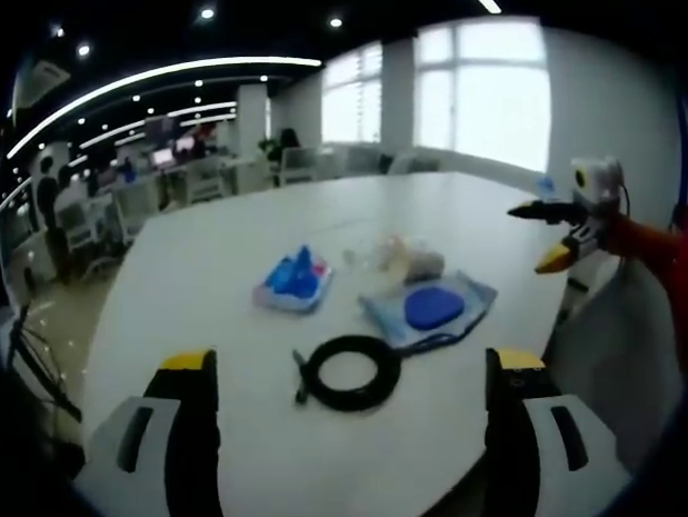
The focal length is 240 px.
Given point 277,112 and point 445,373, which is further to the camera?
point 277,112

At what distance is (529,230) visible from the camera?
0.659 metres

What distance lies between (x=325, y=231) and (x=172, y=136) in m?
3.176

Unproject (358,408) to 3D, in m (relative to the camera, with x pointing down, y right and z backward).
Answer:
(0.153, 0.014, -0.206)

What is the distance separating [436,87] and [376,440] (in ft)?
10.636

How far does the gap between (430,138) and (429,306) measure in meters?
2.921

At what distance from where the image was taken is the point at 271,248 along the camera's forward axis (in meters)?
0.535

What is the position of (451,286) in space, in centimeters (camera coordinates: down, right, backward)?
(4.9, 18.8, -38.1)

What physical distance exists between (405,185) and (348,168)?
5.236 ft

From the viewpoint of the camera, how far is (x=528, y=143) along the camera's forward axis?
1606mm

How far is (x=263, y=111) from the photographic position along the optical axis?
4692 mm

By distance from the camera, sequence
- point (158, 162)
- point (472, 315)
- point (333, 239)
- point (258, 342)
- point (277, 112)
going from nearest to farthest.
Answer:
point (258, 342)
point (472, 315)
point (333, 239)
point (158, 162)
point (277, 112)

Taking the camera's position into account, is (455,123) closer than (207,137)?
Yes

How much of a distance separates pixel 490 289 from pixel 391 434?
0.931 feet

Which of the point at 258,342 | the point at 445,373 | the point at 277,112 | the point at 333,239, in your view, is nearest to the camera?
the point at 445,373

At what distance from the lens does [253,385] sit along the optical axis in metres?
0.229

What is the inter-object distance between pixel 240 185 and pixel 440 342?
3159 millimetres

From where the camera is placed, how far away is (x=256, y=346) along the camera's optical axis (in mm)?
283

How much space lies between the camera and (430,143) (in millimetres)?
2617

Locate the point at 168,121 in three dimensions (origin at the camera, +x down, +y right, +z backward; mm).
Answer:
(-1769, -2335, -2062)

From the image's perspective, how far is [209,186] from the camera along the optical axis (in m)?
2.602

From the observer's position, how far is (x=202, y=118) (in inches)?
175.01

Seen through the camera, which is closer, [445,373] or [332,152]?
[445,373]
